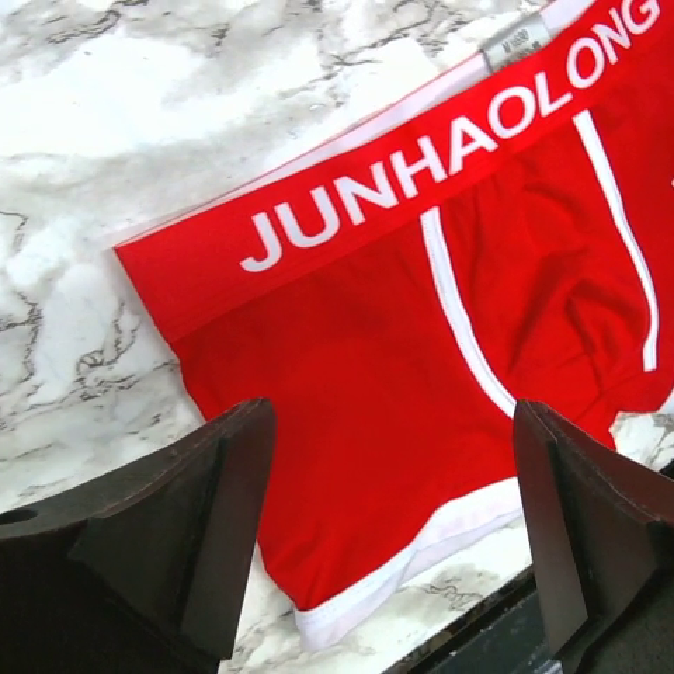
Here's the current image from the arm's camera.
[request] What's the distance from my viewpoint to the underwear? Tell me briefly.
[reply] About 0.254 metres from the camera.
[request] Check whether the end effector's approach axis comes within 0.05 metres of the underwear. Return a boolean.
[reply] False
